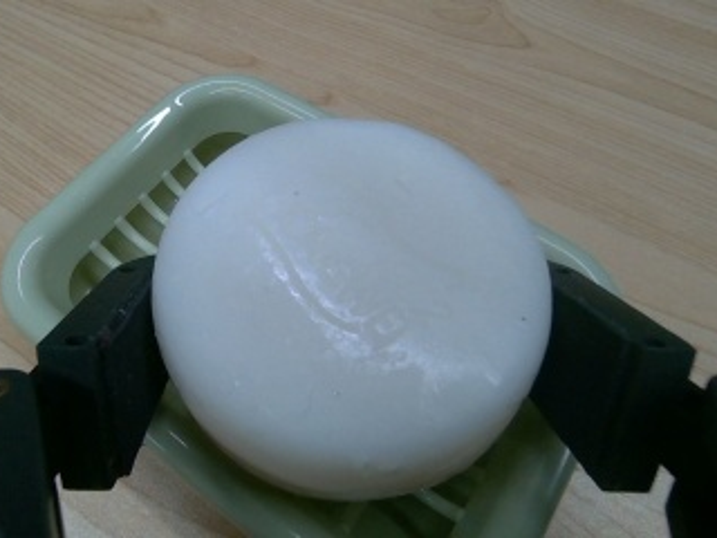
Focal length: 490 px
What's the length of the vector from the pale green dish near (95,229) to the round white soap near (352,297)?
~7.7 cm
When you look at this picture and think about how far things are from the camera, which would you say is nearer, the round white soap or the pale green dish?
the round white soap
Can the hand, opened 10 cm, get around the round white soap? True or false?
true
